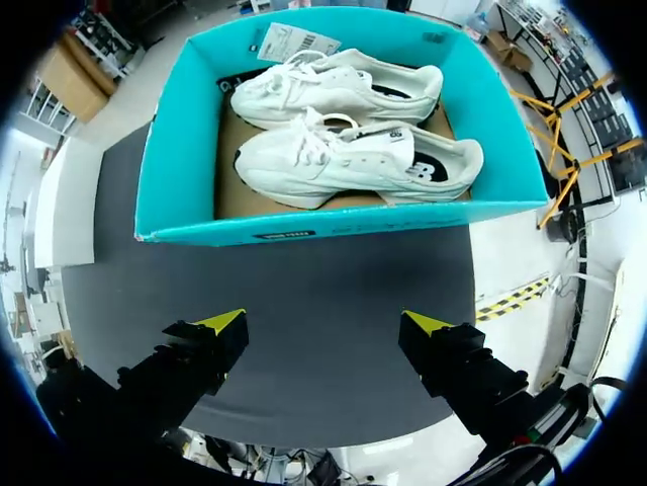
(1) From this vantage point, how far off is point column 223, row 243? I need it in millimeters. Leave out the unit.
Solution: 242
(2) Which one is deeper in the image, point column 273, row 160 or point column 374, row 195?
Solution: point column 374, row 195
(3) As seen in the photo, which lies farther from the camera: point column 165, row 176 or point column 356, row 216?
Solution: point column 165, row 176
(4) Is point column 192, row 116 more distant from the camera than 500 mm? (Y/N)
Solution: N.
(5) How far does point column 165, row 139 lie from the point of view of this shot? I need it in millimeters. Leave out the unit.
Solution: 159
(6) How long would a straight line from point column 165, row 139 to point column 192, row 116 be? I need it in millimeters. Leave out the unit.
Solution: 71
